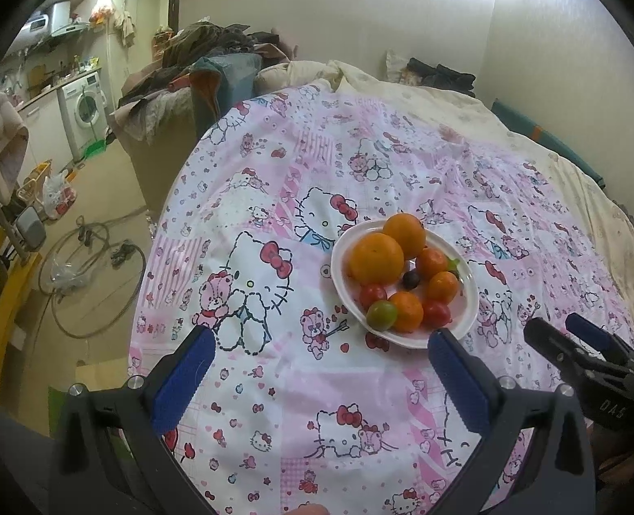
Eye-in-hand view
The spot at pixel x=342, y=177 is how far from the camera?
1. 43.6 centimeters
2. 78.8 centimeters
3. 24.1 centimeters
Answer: 1
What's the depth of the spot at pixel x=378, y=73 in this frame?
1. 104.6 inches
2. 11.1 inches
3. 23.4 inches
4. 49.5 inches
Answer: 4
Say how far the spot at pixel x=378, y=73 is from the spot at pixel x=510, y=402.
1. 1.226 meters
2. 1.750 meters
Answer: 2
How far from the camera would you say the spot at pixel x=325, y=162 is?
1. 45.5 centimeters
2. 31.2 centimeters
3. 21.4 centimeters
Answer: 1
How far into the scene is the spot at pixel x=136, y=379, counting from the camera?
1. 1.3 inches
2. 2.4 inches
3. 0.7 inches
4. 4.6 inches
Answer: 2
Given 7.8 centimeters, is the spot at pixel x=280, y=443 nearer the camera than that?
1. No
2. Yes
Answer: 1
